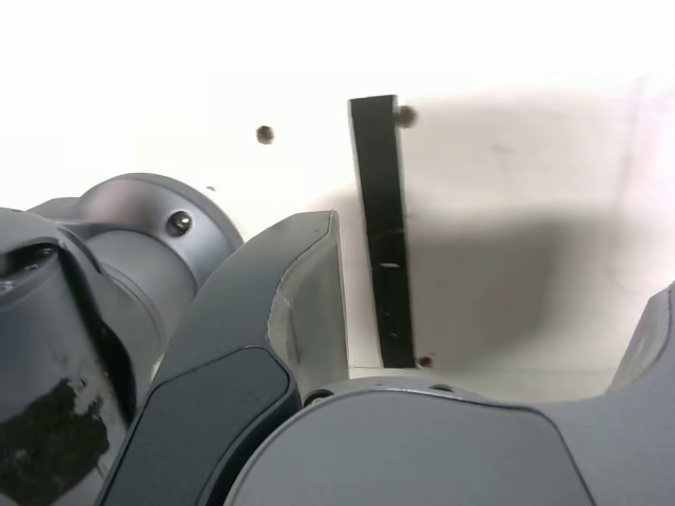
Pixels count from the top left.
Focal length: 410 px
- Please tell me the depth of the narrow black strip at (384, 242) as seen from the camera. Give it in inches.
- 8.0 inches
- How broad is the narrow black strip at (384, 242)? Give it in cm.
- 1.8 centimeters
